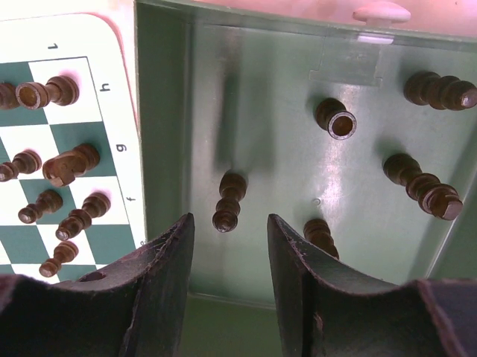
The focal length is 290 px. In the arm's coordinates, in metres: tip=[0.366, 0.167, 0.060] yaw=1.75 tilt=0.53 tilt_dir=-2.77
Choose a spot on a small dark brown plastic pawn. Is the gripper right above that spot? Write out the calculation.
Small dark brown plastic pawn: at (232, 189)
Going straight down, the gripper lands at: (231, 220)
Offset right in the image ~ -0.002 m
Offset up in the image ~ 0.005 m
Image right, in the arm's axes = (cos(yaw), sin(yaw)) = (cos(1.75), sin(1.75)) = (-0.178, 0.984)
Image up, in the arm's axes = (-sin(yaw), cos(yaw)) = (-0.984, -0.178)
Move = offset right * image right + offset up * image up = -0.002 * (-0.178, 0.984) + 0.005 * (-0.984, -0.178) = (-0.005, -0.003) m
Target = tip + move = (0.366, 0.167) + (-0.005, -0.003) = (0.361, 0.164) m
Length of the move = sqrt((-0.005)**2 + (-0.003)**2) = 0.006 m
Lined up (within 0.02 m)? 0.006 < 0.02, so yes
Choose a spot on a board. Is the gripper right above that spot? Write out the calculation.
Board: at (82, 51)
Going straight down, the gripper lands at: (231, 220)
Offset right in the image ~ -0.090 m
Offset up in the image ~ 0.081 m
Image right, in the arm's axes = (cos(yaw), sin(yaw)) = (cos(1.75), sin(1.75)) = (-0.178, 0.984)
Image up, in the arm's axes = (-sin(yaw), cos(yaw)) = (-0.984, -0.178)
Move = offset right * image right + offset up * image up = -0.090 * (-0.178, 0.984) + 0.081 * (-0.984, -0.178) = (-0.064, -0.103) m
Target = tip + move = (0.366, 0.167) + (-0.064, -0.103) = (0.302, 0.064) m
Length of the move = sqrt((-0.064)**2 + (-0.103)**2) = 0.121 m
Lined up (within 0.02 m)? 0.121 >= 0.02, so no
